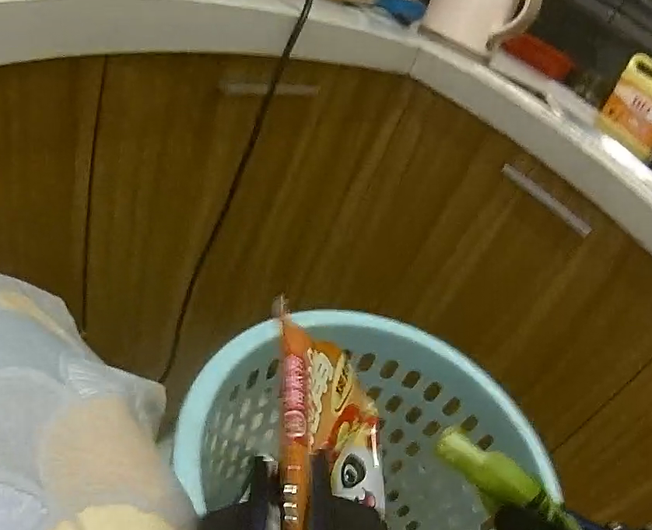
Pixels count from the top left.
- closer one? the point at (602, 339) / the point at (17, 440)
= point at (17, 440)
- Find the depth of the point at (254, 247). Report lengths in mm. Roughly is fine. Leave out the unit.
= 695
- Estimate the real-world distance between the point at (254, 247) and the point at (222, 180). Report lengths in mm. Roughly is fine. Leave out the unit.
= 166
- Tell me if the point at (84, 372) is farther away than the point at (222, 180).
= No.
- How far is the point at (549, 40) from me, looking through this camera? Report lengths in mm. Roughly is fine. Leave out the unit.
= 1032
